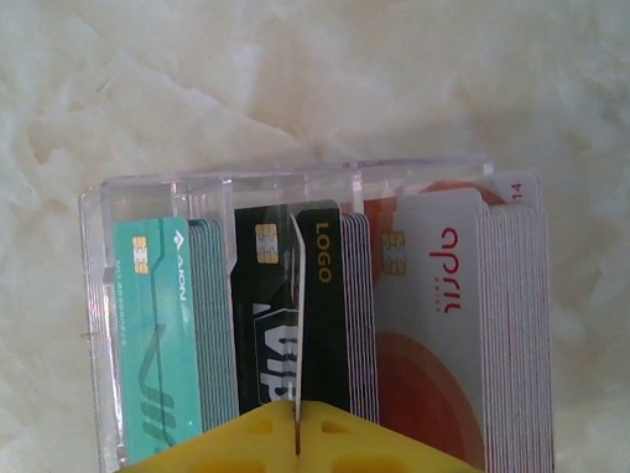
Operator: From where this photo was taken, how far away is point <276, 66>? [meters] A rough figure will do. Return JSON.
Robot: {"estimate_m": 0.18}
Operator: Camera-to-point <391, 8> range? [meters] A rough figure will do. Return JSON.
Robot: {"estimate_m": 0.19}
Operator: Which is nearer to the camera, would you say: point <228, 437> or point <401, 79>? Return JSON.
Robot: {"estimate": "point <228, 437>"}
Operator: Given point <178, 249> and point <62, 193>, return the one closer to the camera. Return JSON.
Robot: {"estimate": "point <178, 249>"}
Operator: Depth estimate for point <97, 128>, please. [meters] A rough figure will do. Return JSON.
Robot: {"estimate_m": 0.17}
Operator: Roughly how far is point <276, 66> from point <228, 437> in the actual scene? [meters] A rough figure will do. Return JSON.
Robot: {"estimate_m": 0.14}
